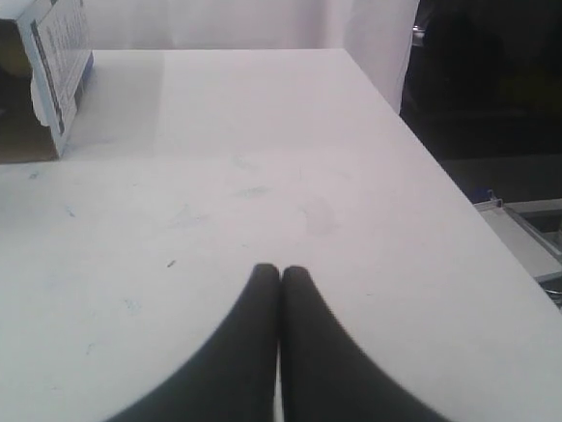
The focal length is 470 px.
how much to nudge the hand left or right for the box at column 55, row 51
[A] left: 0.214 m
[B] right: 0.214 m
A
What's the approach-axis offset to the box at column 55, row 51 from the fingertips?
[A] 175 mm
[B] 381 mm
B
